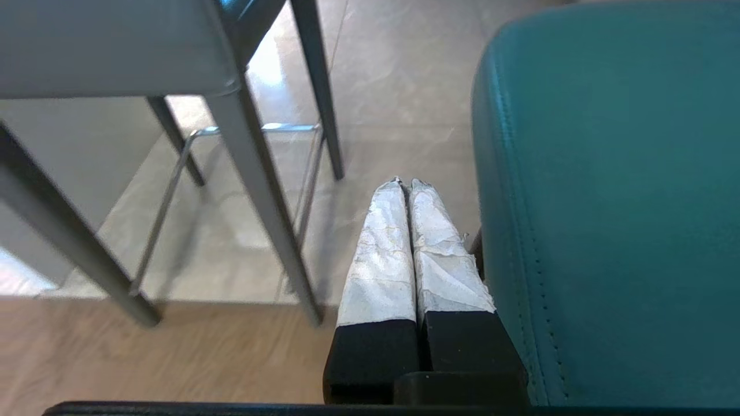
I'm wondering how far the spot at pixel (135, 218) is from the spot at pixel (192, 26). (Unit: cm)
85.1 cm
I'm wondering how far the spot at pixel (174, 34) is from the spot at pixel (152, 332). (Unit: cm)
69.2 cm
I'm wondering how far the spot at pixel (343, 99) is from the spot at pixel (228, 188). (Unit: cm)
50.9 cm
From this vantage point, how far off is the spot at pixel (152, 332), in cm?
80.5 cm
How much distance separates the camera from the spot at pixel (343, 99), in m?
1.306 m
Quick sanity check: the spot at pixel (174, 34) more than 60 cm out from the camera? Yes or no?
no
